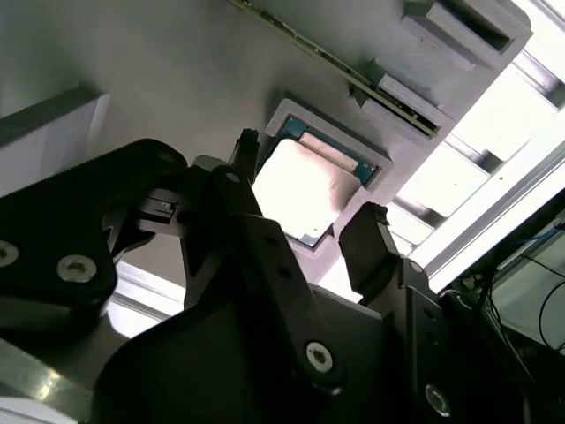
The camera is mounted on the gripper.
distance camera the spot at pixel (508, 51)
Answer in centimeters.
Approx. 12.2 cm.
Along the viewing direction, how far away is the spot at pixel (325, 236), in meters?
Approx. 0.180 m.
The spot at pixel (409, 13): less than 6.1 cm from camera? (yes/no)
No.
